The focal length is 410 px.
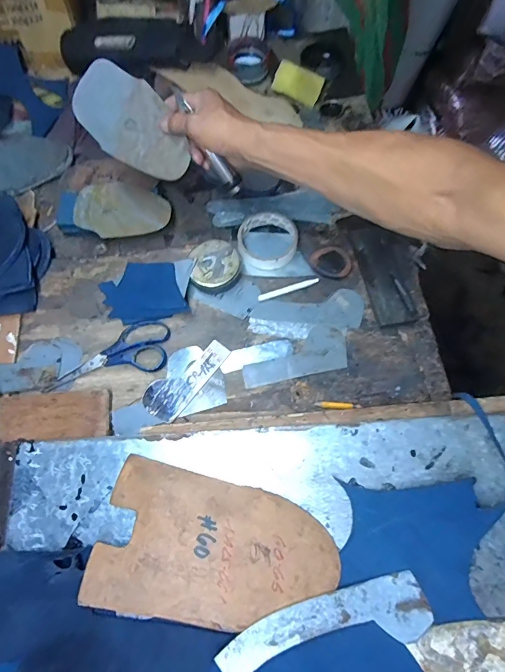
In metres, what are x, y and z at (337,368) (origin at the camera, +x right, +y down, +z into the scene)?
(0.110, 0.043, 0.529)

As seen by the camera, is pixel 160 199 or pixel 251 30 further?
pixel 251 30

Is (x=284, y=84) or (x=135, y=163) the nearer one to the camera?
(x=135, y=163)

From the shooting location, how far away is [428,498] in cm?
44.2

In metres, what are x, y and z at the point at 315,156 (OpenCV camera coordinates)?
(0.063, -0.182, 0.412)

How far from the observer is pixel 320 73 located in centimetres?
72.2

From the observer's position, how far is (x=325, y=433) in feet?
1.562

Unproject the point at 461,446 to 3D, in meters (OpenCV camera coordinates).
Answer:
(0.233, 0.123, 0.455)

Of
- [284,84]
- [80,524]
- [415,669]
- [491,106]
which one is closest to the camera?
[415,669]

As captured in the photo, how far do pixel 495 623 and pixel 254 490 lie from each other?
269mm

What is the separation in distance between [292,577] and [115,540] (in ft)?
0.650

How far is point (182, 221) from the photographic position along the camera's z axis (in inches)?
25.38

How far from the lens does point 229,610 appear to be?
0.409m

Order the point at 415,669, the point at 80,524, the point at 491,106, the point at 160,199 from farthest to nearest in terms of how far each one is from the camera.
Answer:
the point at 491,106
the point at 160,199
the point at 80,524
the point at 415,669

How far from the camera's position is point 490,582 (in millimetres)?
414

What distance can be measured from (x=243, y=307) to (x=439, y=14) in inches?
63.21

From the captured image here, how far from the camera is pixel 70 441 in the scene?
1.621ft

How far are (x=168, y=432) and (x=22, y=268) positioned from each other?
0.311 m

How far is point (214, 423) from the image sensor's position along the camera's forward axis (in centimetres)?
49.2

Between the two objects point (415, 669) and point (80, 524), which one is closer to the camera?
point (415, 669)

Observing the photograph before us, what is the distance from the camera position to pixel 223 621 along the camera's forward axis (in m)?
0.406

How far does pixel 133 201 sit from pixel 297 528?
0.507m

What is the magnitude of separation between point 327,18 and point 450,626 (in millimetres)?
1016
